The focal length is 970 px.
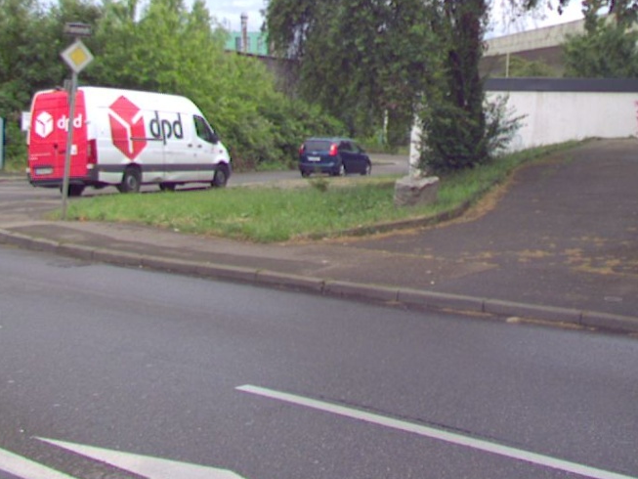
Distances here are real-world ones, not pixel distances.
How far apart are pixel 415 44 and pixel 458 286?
22.7 ft

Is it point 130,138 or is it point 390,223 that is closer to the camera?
point 390,223

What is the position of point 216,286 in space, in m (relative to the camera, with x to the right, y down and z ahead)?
(-1.13, 0.50, 11.05)

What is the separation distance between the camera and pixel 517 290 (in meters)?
9.53

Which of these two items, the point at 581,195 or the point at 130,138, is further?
the point at 130,138

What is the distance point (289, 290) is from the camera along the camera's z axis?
10662 millimetres

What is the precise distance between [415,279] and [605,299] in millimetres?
2199

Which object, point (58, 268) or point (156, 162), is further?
point (156, 162)

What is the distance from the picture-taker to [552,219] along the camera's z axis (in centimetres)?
1330

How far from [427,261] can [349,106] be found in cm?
683

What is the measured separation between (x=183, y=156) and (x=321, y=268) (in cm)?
1564

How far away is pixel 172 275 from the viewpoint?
38.7 ft

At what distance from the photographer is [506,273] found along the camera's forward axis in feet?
34.6

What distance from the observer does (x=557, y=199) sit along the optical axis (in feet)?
47.9

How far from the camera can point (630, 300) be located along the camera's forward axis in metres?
8.78

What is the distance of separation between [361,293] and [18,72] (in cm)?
3100

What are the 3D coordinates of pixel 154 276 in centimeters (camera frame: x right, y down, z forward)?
(-195, 41, 1194)

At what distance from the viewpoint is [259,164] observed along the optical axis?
46.5 m

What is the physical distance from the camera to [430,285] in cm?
993

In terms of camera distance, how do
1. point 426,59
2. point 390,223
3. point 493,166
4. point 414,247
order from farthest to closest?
point 493,166, point 426,59, point 390,223, point 414,247

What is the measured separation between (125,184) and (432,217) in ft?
40.0

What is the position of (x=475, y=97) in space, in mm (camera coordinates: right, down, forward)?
(3067, -2684, 18706)

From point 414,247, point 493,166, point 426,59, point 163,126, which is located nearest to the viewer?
point 414,247
